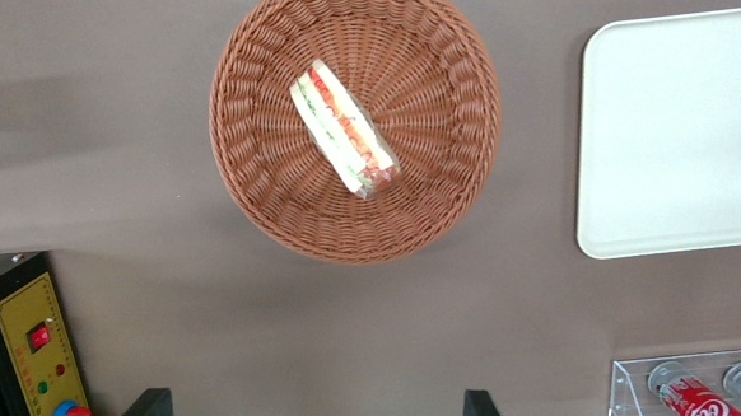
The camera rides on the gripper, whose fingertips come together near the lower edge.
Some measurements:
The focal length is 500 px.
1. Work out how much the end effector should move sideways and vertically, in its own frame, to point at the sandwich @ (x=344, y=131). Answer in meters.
Right 0.001 m, up 0.101 m
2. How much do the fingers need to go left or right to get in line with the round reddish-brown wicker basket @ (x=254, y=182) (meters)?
Left 0.099 m
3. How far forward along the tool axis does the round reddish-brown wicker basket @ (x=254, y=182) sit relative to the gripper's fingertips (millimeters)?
387 mm
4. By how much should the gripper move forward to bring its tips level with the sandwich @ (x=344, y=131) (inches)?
12.4 in
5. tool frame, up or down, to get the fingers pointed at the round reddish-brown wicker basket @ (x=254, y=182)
Up
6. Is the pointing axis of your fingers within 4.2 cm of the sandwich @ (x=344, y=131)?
No
